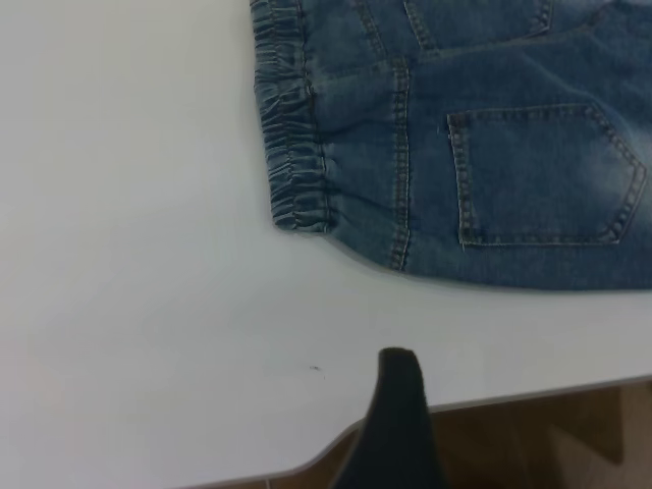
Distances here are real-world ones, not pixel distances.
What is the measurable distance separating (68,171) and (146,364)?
0.168m

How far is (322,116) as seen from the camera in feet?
1.508

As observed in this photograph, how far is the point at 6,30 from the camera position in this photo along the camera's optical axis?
1.752ft

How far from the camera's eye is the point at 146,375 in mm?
407

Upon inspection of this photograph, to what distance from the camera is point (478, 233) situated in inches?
17.09

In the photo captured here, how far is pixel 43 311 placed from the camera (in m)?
0.430

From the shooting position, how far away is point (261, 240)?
0.457 metres

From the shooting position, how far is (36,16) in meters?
0.540

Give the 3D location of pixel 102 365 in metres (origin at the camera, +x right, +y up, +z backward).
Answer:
(-0.151, -0.074, -0.411)

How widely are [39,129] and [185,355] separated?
0.736 feet

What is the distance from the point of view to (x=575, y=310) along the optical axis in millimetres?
427

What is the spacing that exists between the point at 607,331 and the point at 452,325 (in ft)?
0.332

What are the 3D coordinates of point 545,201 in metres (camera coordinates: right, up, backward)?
(0.149, 0.036, -0.439)

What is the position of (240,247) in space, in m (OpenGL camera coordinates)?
(-0.067, 0.004, -0.455)

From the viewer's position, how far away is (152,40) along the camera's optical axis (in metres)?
0.526

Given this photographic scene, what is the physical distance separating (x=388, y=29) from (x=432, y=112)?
0.079 m

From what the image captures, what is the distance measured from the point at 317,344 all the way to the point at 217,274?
9.0 cm

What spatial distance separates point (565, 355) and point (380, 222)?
15.0 centimetres
